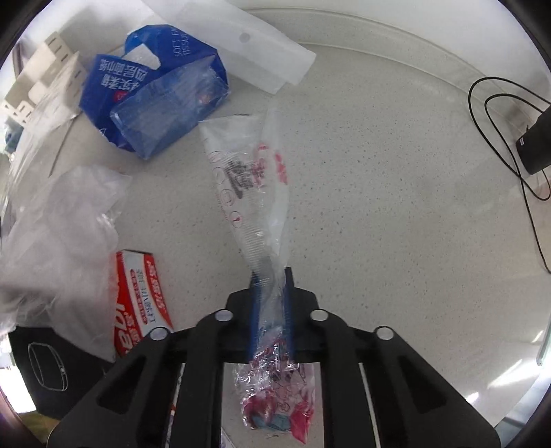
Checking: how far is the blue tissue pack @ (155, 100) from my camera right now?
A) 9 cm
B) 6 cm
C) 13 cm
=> C) 13 cm
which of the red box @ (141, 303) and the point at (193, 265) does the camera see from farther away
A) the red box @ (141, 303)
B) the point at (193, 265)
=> B) the point at (193, 265)
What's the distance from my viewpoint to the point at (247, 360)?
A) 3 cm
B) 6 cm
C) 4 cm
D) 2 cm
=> B) 6 cm
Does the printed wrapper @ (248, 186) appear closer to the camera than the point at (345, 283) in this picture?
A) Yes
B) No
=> A) Yes
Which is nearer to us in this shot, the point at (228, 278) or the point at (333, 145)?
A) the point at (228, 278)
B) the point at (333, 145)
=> A) the point at (228, 278)
